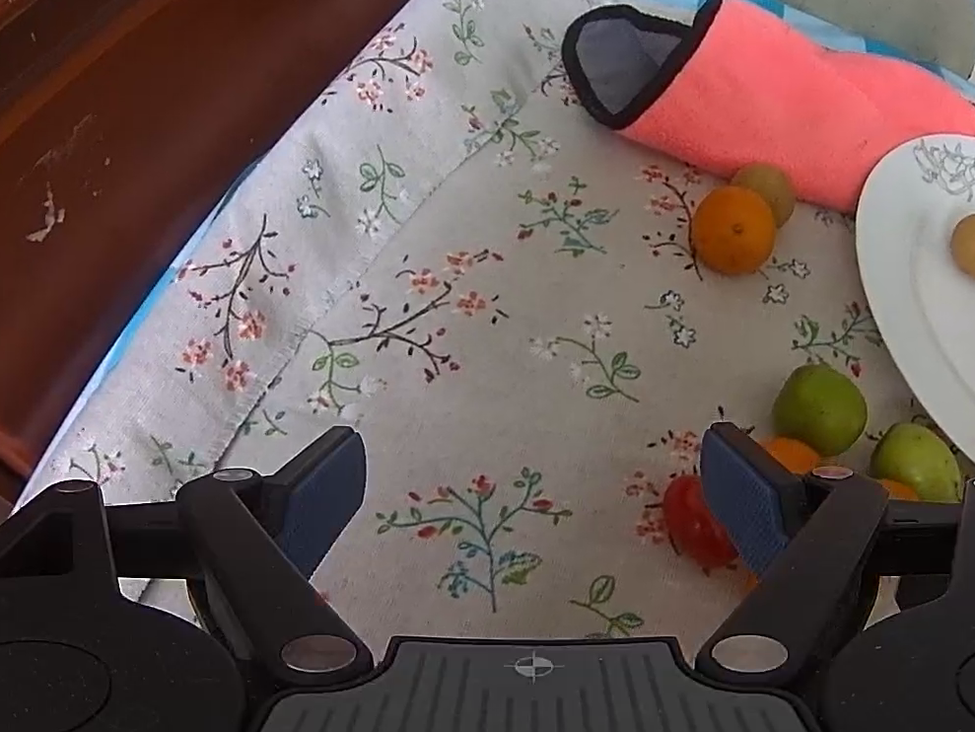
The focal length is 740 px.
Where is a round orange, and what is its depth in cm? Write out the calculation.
Position in the image: (730, 227)
Edges: (733, 185), (733, 274)
Span in the image = 274 - 185 = 89 px
Real span ≈ 3.4 cm
Depth = focal length × real span / span in the image = 740 × 3.4 / 89 = 28.3 cm
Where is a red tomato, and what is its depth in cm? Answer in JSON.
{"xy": [696, 535], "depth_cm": 20.8}
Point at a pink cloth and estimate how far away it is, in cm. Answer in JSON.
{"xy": [757, 94], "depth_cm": 31.6}
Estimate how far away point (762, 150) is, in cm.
30.9
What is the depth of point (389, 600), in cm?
20.2
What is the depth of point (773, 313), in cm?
27.8
